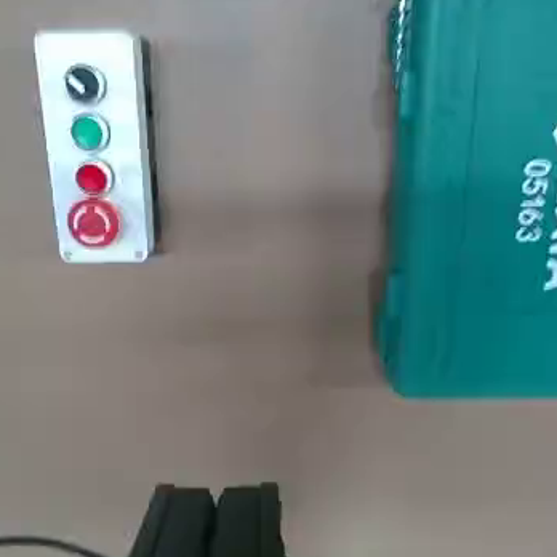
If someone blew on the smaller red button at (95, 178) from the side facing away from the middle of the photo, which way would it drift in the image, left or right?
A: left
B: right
B
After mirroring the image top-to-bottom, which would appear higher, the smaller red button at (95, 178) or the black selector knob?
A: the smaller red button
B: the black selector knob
A
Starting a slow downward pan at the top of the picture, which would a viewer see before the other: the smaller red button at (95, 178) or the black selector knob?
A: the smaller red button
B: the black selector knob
B
